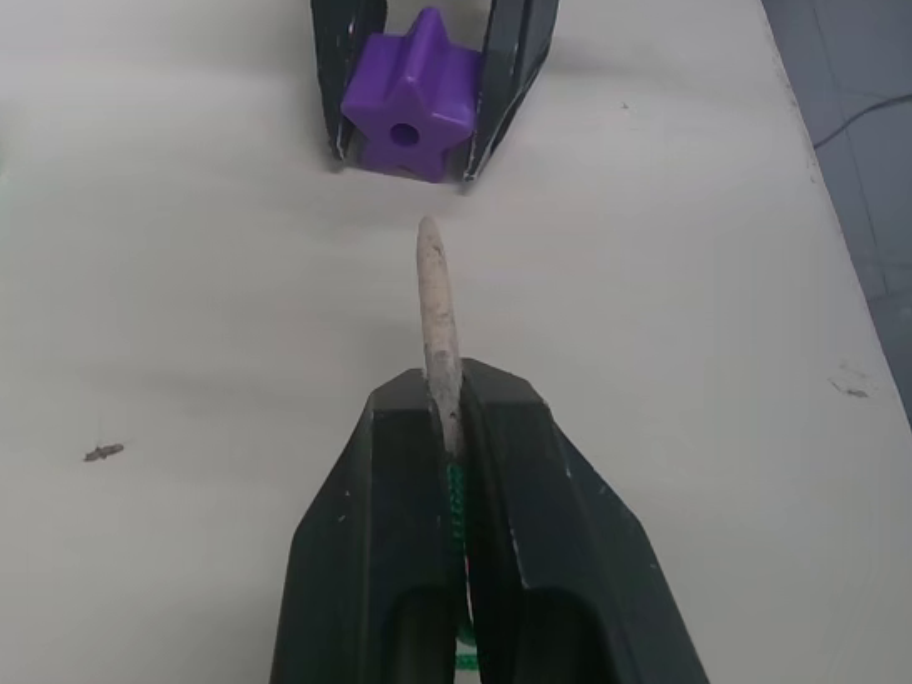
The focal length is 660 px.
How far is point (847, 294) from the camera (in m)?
0.158
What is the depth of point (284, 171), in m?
0.173
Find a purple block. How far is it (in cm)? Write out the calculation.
Pixel: (412, 95)
Edges: (396, 172), (429, 9)
Size in the image = √((429 − 396)² + (172 − 9)²) = 166 px
True size ≈ 4.0 cm
Distance from the camera = focal length × true size ÷ size in the image = 660 × 4.0 ÷ 166 = 15.9 cm
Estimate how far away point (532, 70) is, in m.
0.162
